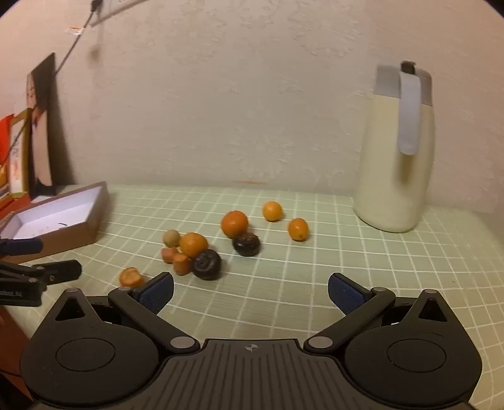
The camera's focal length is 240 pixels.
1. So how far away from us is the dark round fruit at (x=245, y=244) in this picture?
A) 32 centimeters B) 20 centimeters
A
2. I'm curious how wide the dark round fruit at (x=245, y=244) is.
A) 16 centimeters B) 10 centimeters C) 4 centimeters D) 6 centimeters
C
